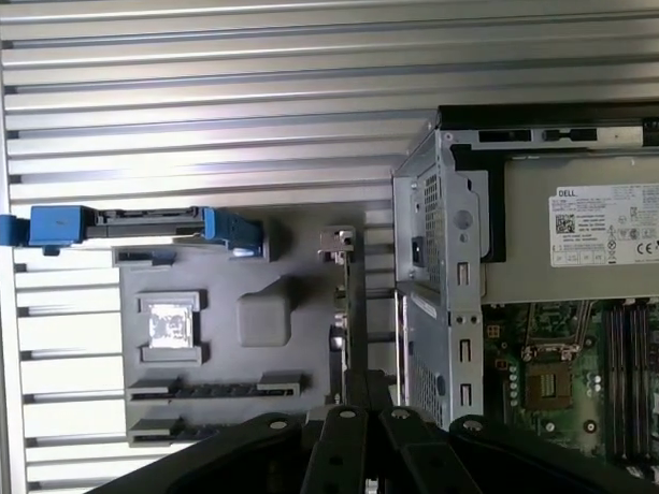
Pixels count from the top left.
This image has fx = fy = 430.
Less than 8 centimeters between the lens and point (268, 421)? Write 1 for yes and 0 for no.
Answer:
0
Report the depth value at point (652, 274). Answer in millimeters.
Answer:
approximately 222 millimeters
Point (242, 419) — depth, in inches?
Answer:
approximately 14.5 inches
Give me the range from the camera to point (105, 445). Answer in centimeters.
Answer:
approximately 38.1 centimeters
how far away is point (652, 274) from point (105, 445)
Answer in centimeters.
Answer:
approximately 43.9 centimeters
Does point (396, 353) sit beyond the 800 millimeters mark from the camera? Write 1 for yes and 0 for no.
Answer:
0
